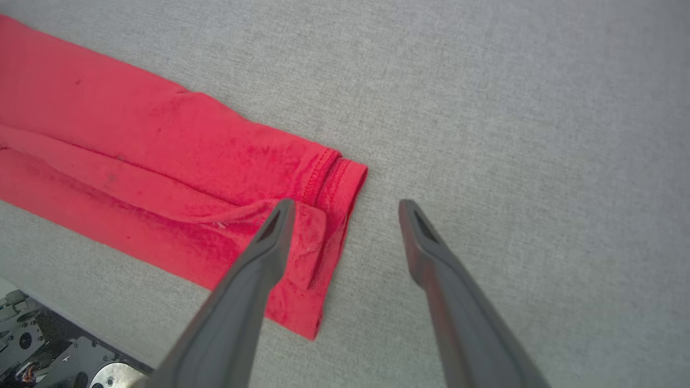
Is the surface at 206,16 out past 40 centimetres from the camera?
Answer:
no
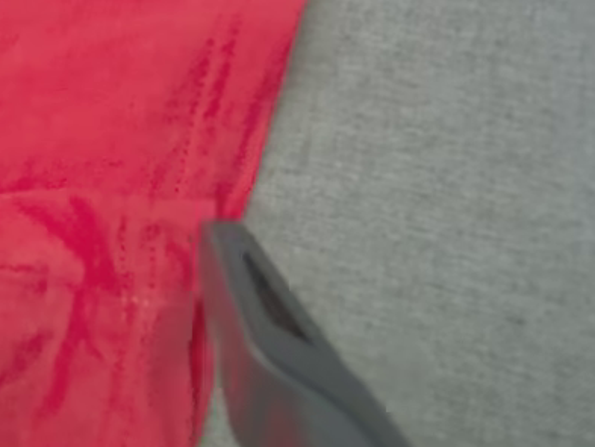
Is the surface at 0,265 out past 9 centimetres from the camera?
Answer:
yes
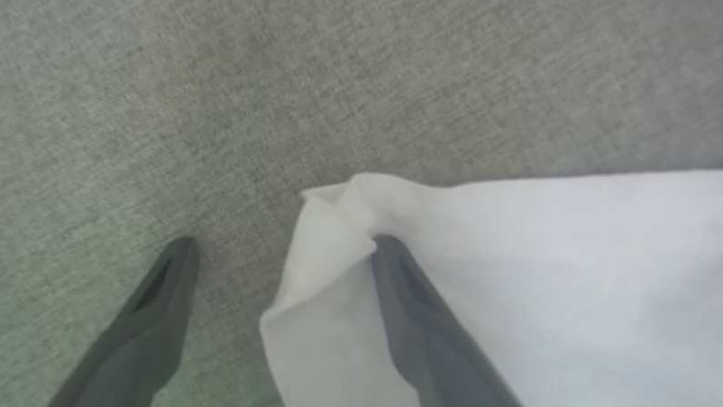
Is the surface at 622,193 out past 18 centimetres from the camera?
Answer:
no
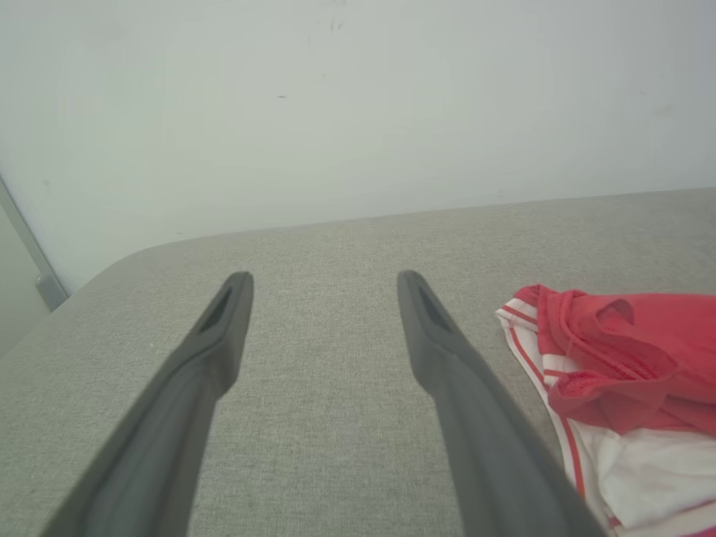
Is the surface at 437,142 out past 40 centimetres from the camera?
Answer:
yes
